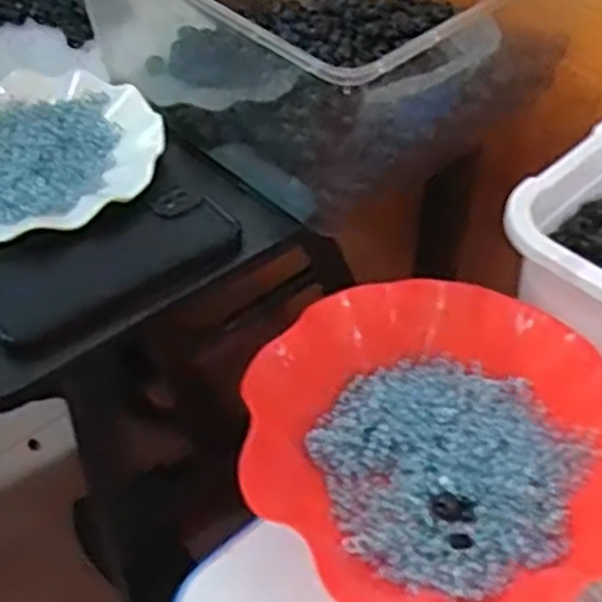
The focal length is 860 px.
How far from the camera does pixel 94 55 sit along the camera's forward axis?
69.5 centimetres

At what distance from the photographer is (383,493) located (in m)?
0.537

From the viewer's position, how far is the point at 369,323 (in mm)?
586

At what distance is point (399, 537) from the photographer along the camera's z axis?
1.673ft

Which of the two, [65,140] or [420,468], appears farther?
[65,140]

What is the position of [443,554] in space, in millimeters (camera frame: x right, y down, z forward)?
(79, 141, 497)

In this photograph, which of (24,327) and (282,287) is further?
(282,287)

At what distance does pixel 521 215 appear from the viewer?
54.5 cm

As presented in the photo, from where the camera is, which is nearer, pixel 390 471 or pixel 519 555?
pixel 519 555

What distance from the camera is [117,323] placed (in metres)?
0.499

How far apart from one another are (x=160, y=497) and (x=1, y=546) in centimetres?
75.9

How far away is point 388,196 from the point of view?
0.736 metres

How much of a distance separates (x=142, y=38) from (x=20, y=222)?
0.726 ft

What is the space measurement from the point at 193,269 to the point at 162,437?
0.219 metres

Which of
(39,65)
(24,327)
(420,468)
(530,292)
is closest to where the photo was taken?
(24,327)

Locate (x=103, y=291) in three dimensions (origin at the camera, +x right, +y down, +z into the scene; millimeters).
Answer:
(-117, -6, 503)

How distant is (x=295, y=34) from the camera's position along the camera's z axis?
0.641 m

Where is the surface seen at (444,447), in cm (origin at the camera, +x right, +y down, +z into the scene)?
(8.7, 8.9, 53.8)

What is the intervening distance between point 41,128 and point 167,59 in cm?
13.1

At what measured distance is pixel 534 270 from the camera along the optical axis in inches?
23.23

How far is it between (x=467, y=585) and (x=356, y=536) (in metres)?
0.066

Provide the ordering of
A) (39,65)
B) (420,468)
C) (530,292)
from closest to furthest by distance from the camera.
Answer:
(420,468), (530,292), (39,65)

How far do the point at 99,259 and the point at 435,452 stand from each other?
236 millimetres
